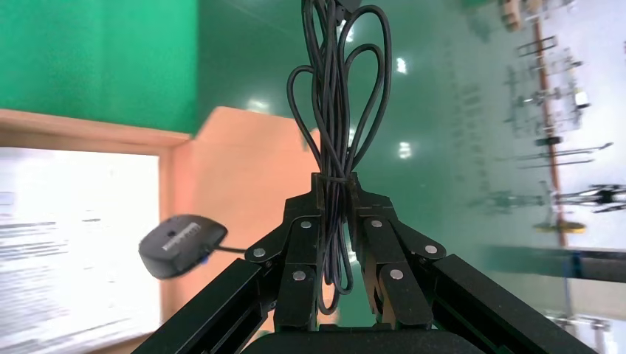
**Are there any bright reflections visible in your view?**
Yes, small bright glints of light reflect off the shiny green surface.

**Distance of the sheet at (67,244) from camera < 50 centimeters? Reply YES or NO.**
YES

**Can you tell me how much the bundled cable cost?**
No, I can't tell its price from the photo.

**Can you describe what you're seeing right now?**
A black gripper holds a looped bundle of dark cable over a glossy green surface, with a small black device on a cord and a wood-edged frame around a white printed sheet on the left, and a cluttered background on the right.

